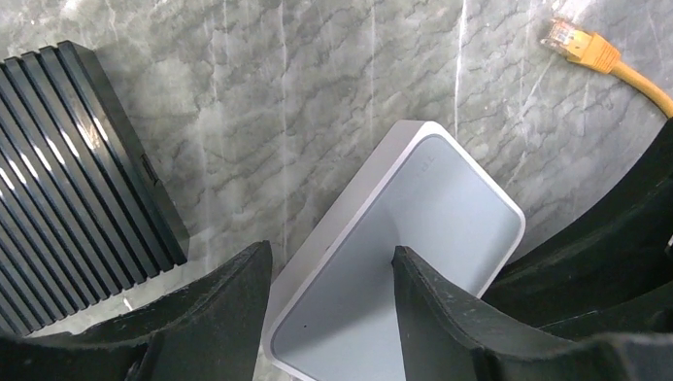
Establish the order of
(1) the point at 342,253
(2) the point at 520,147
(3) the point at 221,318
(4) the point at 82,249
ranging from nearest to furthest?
1. (3) the point at 221,318
2. (4) the point at 82,249
3. (1) the point at 342,253
4. (2) the point at 520,147

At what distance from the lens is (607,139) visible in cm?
21.0

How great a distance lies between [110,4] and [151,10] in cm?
1.2

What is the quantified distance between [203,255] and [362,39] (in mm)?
98

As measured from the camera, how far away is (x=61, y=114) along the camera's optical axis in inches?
4.18

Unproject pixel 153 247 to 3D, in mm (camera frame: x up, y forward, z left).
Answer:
(-16, 119, 52)

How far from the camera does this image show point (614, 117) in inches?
8.23

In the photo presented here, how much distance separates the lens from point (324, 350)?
149 millimetres

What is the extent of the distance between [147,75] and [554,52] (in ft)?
0.559

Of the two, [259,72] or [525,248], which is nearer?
[259,72]

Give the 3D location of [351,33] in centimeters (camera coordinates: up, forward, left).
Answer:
(5.8, 15.6, -0.6)

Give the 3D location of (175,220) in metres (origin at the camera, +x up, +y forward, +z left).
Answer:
(-0.009, 0.133, 0.051)

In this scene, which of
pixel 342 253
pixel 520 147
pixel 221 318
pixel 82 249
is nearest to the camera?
pixel 221 318

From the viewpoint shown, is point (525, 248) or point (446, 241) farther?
point (525, 248)

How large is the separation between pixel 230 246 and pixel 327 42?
0.270ft

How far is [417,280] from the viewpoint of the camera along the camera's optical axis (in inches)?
4.18

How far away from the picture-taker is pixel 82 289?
115mm

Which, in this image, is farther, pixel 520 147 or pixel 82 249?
pixel 520 147

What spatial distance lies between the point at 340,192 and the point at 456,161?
0.150ft

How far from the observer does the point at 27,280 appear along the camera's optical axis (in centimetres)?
11.3

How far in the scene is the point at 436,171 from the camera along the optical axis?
0.152m

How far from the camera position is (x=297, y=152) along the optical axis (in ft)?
0.514

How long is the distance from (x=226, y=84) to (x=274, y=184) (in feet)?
0.126
